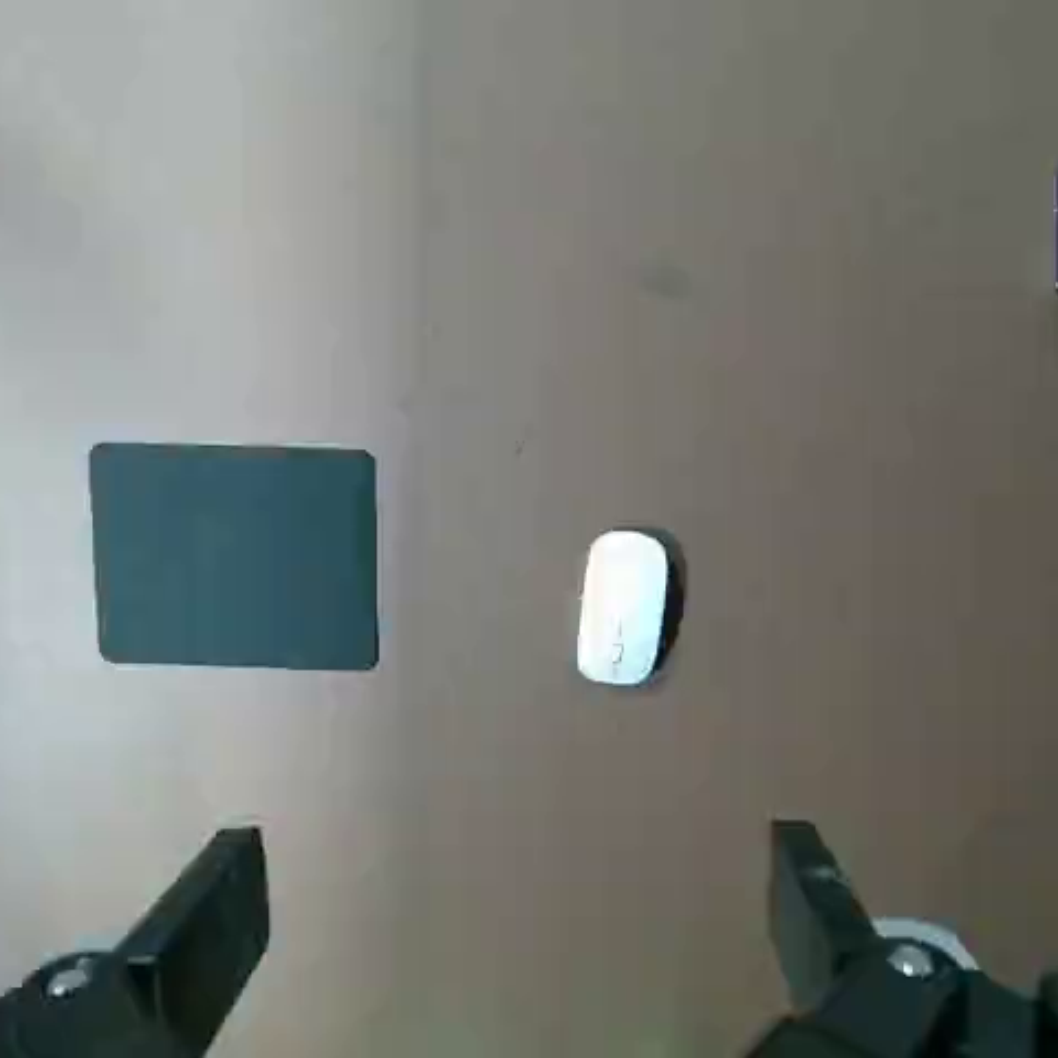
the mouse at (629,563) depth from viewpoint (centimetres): 60.5
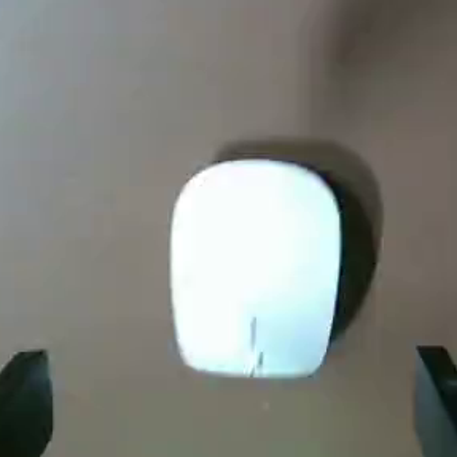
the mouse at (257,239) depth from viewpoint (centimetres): 20.7
